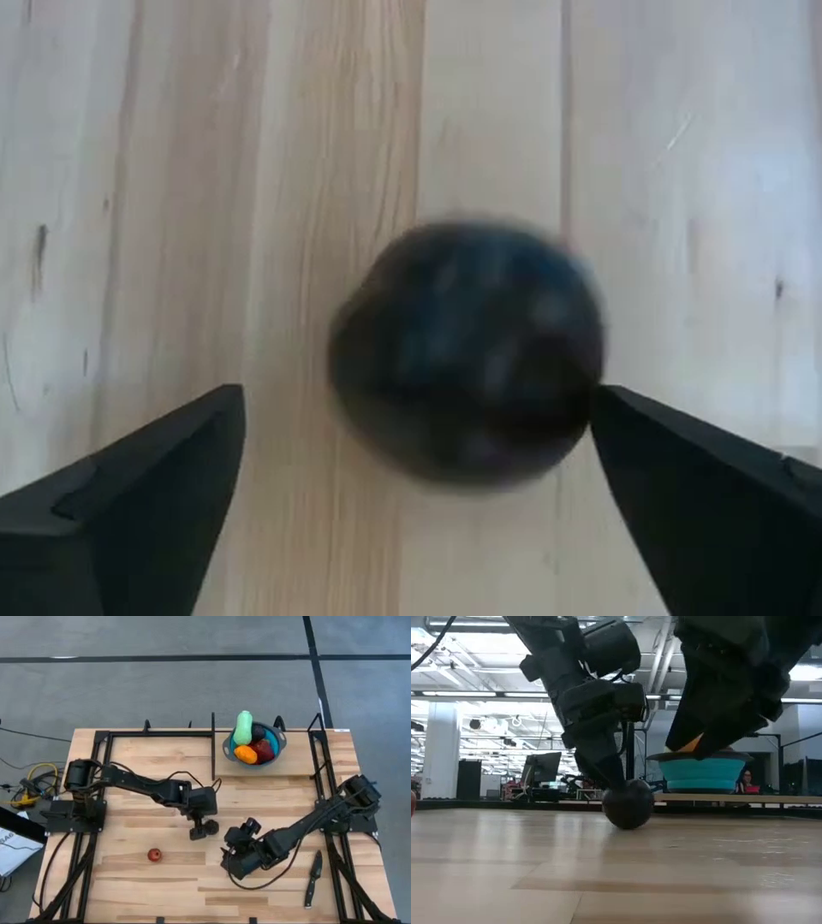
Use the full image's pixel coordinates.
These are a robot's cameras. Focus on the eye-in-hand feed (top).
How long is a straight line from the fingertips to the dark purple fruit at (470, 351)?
16 mm.
